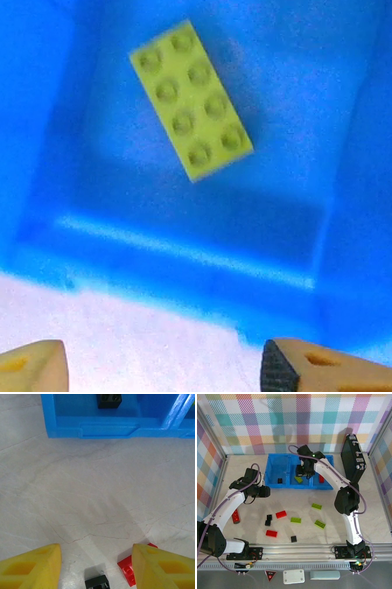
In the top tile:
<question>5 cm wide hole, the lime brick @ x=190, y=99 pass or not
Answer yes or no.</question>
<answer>Yes</answer>
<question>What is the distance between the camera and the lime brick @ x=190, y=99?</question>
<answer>Roughly 0.204 m.</answer>
